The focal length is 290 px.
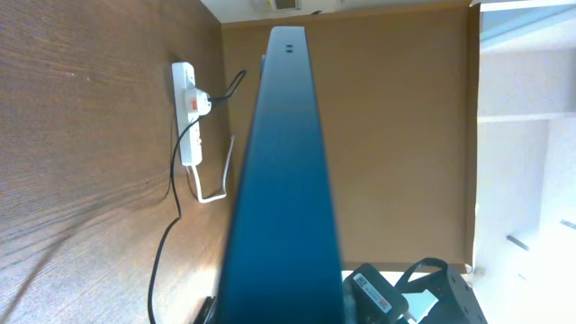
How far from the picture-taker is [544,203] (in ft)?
8.20

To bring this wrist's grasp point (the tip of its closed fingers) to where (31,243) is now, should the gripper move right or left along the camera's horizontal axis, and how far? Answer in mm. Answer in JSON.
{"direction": "left", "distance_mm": 233}

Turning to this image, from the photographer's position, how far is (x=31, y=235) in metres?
0.26

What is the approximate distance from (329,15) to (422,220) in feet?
2.37

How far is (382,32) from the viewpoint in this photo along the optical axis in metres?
0.90

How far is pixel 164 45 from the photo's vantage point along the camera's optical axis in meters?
0.54

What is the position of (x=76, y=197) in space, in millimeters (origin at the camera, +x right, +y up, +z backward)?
(-233, -38, -317)

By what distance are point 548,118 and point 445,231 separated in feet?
7.37

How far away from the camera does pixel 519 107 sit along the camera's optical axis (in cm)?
220.7

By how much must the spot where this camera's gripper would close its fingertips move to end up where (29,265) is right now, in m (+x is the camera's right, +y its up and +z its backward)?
(-0.232, -0.058, -0.165)

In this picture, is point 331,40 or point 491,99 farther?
point 491,99

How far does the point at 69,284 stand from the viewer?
30.2 centimetres

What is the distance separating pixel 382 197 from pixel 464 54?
509 millimetres

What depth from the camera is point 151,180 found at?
0.47 metres

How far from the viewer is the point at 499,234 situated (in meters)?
2.59

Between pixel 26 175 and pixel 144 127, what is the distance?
21.1 centimetres

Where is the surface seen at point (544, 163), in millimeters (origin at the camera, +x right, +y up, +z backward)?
(2171, -6, -2447)

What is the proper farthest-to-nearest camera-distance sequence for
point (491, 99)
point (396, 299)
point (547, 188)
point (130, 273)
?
point (547, 188) → point (491, 99) → point (130, 273) → point (396, 299)

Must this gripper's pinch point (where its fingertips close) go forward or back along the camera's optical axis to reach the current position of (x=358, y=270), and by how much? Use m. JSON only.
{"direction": "forward", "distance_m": 0.124}

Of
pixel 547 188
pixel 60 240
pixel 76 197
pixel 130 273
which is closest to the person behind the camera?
pixel 60 240

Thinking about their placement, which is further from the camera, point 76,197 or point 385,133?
point 385,133

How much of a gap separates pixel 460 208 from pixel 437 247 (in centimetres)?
15.1

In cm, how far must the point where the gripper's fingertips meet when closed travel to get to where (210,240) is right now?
68.7

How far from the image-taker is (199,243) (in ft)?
2.18

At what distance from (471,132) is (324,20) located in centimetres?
57.8

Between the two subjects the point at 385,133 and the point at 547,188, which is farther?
the point at 547,188

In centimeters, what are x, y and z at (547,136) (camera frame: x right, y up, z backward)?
(216.1, 22.0, -240.9)
